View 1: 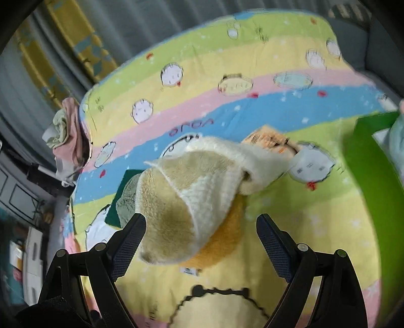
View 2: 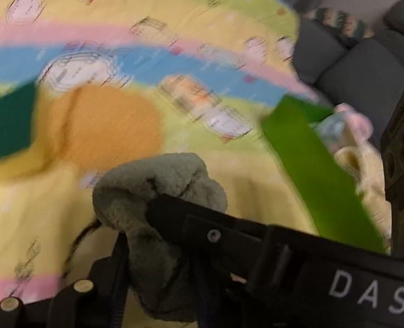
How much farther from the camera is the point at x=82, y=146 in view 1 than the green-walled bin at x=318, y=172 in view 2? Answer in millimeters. 221
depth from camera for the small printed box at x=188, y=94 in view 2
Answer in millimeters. 305
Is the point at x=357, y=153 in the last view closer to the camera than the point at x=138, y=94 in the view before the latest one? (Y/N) Y
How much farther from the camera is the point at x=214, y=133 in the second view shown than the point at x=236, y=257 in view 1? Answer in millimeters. 162
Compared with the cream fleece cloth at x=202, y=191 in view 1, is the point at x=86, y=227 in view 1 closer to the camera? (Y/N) N
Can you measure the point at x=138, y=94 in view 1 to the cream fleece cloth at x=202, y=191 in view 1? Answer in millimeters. 423
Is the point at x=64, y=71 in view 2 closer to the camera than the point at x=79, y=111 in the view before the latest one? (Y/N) Y
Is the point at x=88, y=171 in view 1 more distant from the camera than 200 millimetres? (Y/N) Y
